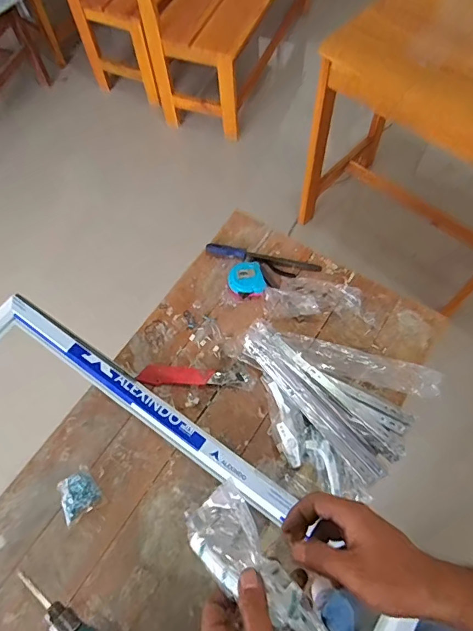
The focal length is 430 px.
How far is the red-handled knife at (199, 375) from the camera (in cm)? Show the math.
Edge pixels: (137, 375), (248, 375)
Actual span parallel to the image plane ≈ 19.7 cm
Span in pixels = 248 - 137 = 111 px
Distance from the camera = focal length * actual span / span in pixels = 430 * 19.7 / 111 = 76.3 cm
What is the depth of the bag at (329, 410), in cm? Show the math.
Edge pixels: (244, 339), (438, 393)
Actual span parallel to the image plane ≈ 34.1 cm
Span in pixels = sqrt((438 - 244)^2 + (393 - 339)^2) = 201 px
Distance from the camera = focal length * actual span / span in pixels = 430 * 34.1 / 201 = 73.0 cm
